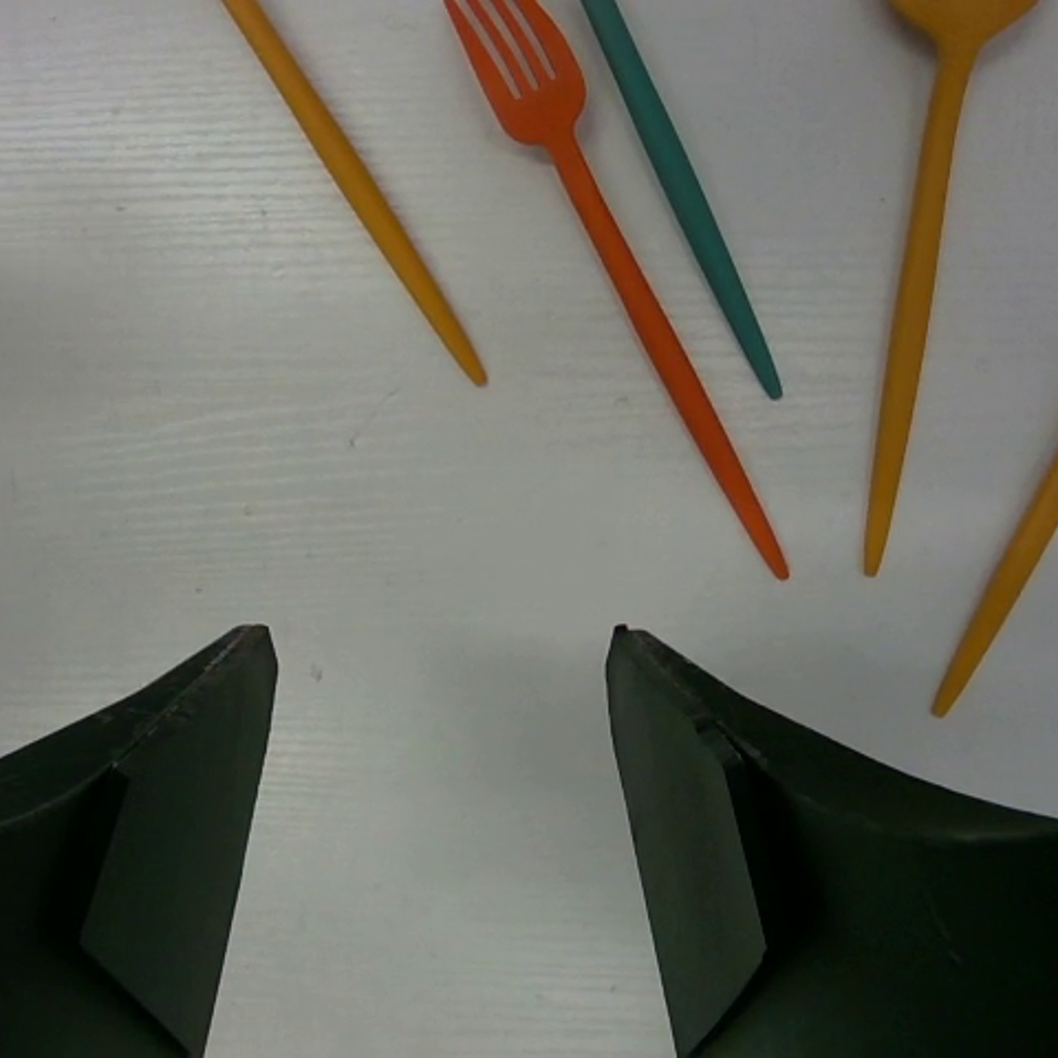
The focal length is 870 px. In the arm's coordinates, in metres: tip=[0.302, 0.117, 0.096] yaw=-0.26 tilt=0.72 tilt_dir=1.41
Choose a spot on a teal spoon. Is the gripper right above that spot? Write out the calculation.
Teal spoon: at (666, 153)
Spot straight below the gripper: (468, 550)
Offset right in the image ~ 0.050 m
Offset up in the image ~ 0.103 m
Image right, in the arm's axes = (cos(yaw), sin(yaw)) = (cos(-0.26), sin(-0.26)) = (0.966, -0.257)
Image up, in the arm's axes = (-sin(yaw), cos(yaw)) = (0.257, 0.966)
Move = offset right * image right + offset up * image up = 0.050 * (0.966, -0.257) + 0.103 * (0.257, 0.966) = (0.075, 0.087) m
Goal = tip + move = (0.302, 0.117) + (0.075, 0.087) = (0.377, 0.204) m
Distance to move = sqrt(0.075**2 + 0.087**2) = 0.115 m
Lined up (within 0.02 m)? 0.115 >= 0.02, so no
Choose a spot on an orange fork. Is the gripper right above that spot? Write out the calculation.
Orange fork: at (519, 54)
Spot straight below the gripper: (468, 550)
Offset right in the image ~ 0.013 m
Offset up in the image ~ 0.128 m
Image right, in the arm's axes = (cos(yaw), sin(yaw)) = (cos(-0.26), sin(-0.26)) = (0.966, -0.257)
Image up, in the arm's axes = (-sin(yaw), cos(yaw)) = (0.257, 0.966)
Move = offset right * image right + offset up * image up = 0.013 * (0.966, -0.257) + 0.128 * (0.257, 0.966) = (0.045, 0.120) m
Goal = tip + move = (0.302, 0.117) + (0.045, 0.120) = (0.347, 0.237) m
Distance to move = sqrt(0.045**2 + 0.120**2) = 0.128 m
Lined up (within 0.02 m)? 0.128 >= 0.02, so no
